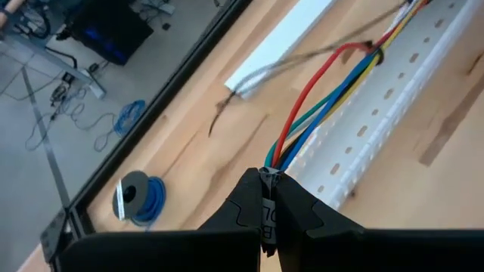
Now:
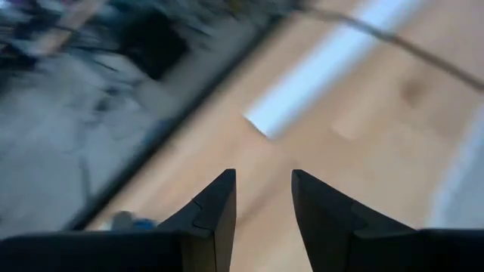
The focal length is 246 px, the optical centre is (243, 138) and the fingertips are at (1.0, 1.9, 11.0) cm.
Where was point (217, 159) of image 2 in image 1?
[205, 120]
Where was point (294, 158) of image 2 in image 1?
[267, 111]
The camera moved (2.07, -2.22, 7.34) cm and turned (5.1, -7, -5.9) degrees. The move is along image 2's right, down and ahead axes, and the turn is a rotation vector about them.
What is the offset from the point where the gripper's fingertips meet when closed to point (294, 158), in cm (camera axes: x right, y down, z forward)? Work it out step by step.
Same point in image 1: (267, 111)
Lens distortion: small
Corrected for the turn = (267, 111) rotated by (-5.1, 7, 5.9) degrees = (299, 137)
Shift in y = 137 − 158 = -21 px
Pixels from centre = 137 − 138 = -1 px
Depth = (focal length × move down − pixels from centre × move ahead) / shift = (246 × (-2.22) − (-1) × 7.34) / (-21) = (-546.12 − (-7.34)) / (-21) = -538.78 / (-21) = 25.7 cm
Right of the camera = (x − centre x) × depth / focal length = (294 − 243) × 25.7 / 246 = 5.3 cm
Down from the camera = (y − centre y) × depth / focal length = (158 − 138) × 25.7 / 246 = 2.1 cm
From the fingertips = (right, down, depth) − fingertips = (5.3, 2.1, 25.7) − (1.0, 1.9, 11.0) = (4.3, 0.2, 14.7) cm
If I closed now, would that point be between the fingertips? no
